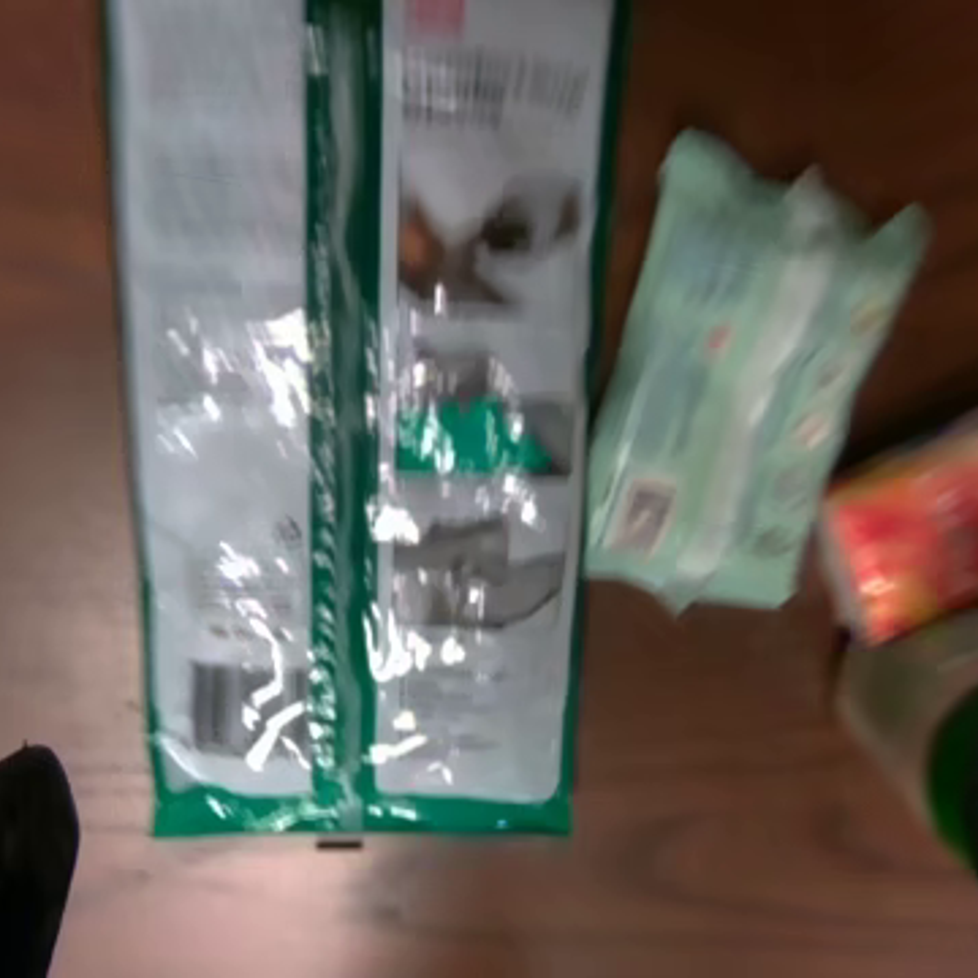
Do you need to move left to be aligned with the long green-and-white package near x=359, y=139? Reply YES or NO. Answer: YES
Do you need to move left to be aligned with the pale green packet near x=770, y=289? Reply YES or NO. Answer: NO
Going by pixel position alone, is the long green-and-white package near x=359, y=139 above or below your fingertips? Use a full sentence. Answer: In the photo, the long green-and-white package near x=359, y=139 is above the fingertips.
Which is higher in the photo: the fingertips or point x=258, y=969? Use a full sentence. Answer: In the photo, the fingertips appear higher than point x=258, y=969.
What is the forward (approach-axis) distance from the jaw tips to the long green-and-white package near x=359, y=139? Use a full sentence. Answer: The along-axis distance from the fingertips to the long green-and-white package near x=359, y=139 works out to 0.172m.
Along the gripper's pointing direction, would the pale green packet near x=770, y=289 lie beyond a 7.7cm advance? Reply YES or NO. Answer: YES
